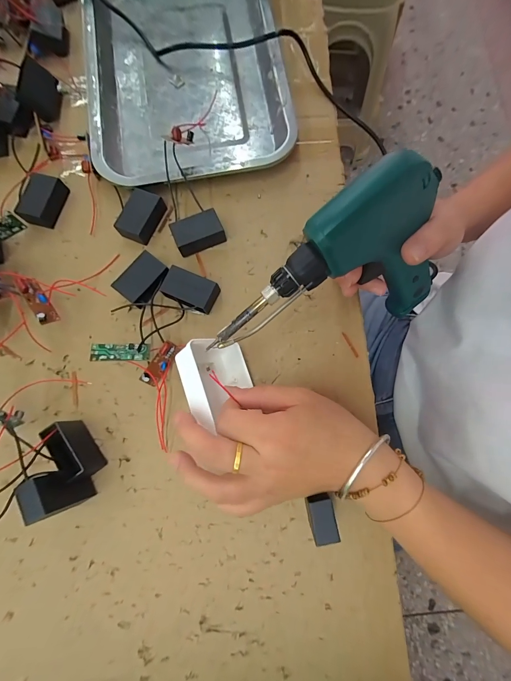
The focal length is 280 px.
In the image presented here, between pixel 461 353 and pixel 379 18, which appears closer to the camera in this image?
pixel 461 353

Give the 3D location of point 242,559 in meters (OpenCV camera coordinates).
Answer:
(-0.010, 0.185, 0.219)

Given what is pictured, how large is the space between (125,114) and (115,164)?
0.243 ft

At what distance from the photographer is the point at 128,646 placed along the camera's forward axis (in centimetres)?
21.0

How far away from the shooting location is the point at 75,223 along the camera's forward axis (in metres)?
0.325

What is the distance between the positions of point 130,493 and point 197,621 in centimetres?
11.5

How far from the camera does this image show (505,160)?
0.944ft

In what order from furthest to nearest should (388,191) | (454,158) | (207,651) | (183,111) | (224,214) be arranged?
1. (454,158)
2. (183,111)
3. (224,214)
4. (207,651)
5. (388,191)

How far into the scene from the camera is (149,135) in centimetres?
34.6

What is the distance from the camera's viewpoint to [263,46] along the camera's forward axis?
343 millimetres

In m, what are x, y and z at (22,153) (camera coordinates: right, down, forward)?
(-0.253, -0.200, 0.358)

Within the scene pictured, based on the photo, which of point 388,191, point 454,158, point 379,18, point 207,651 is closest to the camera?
point 388,191

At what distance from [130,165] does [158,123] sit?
6.1cm

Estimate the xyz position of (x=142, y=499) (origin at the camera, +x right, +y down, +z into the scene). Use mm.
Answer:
(-96, 141, 241)

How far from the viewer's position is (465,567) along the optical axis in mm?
169

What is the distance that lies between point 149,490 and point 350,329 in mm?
232

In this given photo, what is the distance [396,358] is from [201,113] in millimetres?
360

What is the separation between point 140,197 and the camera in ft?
1.016

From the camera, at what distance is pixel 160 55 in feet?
1.222

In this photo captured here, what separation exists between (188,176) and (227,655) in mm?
424

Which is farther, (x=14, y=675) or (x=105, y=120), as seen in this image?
(x=105, y=120)

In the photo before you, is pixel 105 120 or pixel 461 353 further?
pixel 105 120

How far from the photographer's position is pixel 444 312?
0.238 meters
